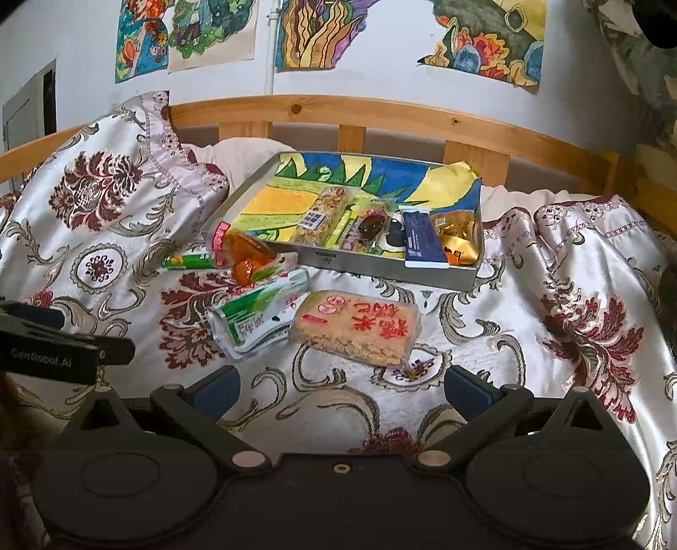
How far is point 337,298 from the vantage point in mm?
290

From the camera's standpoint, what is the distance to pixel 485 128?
0.433 metres

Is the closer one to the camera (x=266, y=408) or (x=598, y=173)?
(x=266, y=408)

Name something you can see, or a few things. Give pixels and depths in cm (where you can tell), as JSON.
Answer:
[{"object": "dark blue packet", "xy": [420, 238], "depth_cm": 34.4}, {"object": "orange snack bag", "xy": [250, 258], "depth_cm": 33.7}, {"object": "green sausage stick", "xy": [185, 260], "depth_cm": 36.0}, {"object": "wooden headboard rail", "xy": [360, 112], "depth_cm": 47.8}, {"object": "floral satin bedspread", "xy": [571, 317]}, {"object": "wall", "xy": [393, 53], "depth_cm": 45.7}]

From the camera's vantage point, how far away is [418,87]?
19.02 inches

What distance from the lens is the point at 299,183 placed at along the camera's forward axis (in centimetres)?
50.6

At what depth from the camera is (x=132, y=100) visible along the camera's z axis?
443 mm

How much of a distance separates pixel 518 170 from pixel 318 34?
452mm

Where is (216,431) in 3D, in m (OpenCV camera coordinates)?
(-0.030, 0.033, 0.065)

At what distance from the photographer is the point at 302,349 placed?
25.4cm

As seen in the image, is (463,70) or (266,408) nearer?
(266,408)

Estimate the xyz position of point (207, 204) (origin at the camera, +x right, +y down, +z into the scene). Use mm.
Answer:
(-208, -135, 442)

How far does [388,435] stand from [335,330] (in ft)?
0.327

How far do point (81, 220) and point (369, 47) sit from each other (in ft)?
1.892

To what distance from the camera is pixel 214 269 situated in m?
0.367

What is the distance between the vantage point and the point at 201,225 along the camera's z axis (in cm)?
43.9

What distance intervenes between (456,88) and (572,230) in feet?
1.154

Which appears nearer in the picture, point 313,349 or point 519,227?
point 313,349
